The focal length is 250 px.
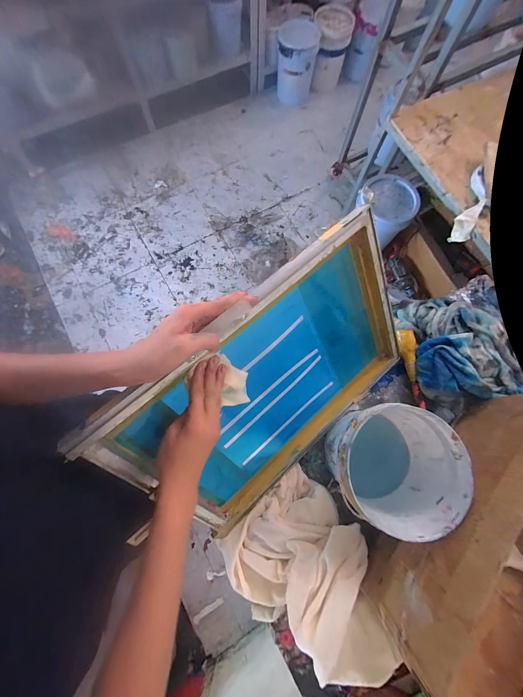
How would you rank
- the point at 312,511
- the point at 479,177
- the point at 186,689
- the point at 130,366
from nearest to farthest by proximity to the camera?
the point at 130,366
the point at 312,511
the point at 479,177
the point at 186,689

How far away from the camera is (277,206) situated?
1858 millimetres

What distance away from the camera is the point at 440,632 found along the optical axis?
13.19 inches

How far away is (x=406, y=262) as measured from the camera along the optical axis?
58.13 inches

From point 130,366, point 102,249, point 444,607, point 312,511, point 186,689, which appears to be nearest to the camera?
point 130,366

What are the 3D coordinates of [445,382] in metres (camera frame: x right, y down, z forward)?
(0.444, 0.082, 0.611)

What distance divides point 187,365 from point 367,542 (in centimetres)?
54.0

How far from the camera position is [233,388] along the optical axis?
44.8 centimetres

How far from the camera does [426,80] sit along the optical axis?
3.816 feet

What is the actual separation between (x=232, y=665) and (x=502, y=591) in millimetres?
1224

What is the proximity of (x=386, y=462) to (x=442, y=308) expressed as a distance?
43.1cm

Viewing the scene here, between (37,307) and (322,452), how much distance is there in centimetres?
191.4

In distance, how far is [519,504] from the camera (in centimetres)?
37.4

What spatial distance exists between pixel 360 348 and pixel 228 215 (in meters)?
1.620

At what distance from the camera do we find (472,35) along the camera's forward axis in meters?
1.329

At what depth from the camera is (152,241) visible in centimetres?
173.2

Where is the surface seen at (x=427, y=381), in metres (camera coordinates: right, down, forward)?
(0.412, 0.082, 0.626)

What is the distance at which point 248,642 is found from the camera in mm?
1168

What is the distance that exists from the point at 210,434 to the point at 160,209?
192.2 cm

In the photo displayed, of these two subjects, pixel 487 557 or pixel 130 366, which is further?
pixel 487 557

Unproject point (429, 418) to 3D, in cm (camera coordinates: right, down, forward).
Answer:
(31.1, 13.1, 46.8)

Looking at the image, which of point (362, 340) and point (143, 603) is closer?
point (143, 603)

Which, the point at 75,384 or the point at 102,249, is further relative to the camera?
the point at 102,249
